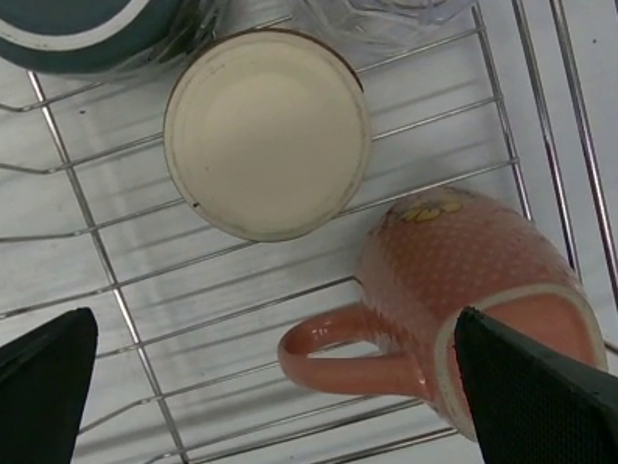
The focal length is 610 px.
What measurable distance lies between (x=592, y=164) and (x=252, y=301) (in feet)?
0.575

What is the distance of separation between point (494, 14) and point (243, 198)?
6.65 inches

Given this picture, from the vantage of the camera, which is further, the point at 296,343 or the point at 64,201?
the point at 64,201

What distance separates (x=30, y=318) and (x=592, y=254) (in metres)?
0.292

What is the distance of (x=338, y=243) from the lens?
31.0 cm

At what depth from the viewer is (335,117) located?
0.185 metres

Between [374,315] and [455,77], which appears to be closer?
[374,315]

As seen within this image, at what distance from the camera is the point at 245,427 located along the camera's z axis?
13.14 inches

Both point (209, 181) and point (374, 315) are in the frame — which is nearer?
point (209, 181)

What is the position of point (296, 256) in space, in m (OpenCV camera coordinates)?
(-0.007, 0.012, 0.311)

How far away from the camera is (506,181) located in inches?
11.96

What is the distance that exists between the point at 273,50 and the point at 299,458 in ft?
0.783

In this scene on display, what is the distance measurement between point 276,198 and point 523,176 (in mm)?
162

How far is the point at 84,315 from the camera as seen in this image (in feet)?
0.453

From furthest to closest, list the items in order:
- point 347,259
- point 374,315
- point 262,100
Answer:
point 347,259, point 374,315, point 262,100

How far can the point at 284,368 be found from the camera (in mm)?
241

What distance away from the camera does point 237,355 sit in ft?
1.062

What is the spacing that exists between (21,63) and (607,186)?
0.267m

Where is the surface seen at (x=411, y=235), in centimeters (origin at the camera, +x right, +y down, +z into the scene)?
(3.8, 0.1, 23.3)

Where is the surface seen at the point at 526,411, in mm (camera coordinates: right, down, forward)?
(37, 30, 105)

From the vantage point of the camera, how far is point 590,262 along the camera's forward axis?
1.032 ft

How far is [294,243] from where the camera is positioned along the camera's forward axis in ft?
1.017

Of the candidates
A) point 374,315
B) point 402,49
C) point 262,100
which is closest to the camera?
point 262,100
